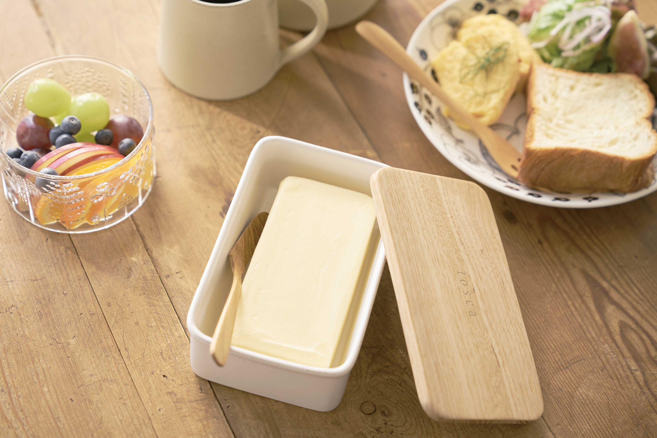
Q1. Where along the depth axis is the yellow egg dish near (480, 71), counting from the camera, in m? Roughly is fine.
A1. Maybe 0.52 m.

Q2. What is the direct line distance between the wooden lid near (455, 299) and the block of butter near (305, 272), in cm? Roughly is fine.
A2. Around 9 cm.

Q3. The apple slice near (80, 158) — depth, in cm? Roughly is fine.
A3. I'd estimate 42 cm.

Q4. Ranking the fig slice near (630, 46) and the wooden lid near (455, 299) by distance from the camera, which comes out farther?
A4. The fig slice lies farther out.

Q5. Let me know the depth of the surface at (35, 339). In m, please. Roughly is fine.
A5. Estimated at 0.41 m.

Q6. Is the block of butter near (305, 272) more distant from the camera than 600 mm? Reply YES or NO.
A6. NO.

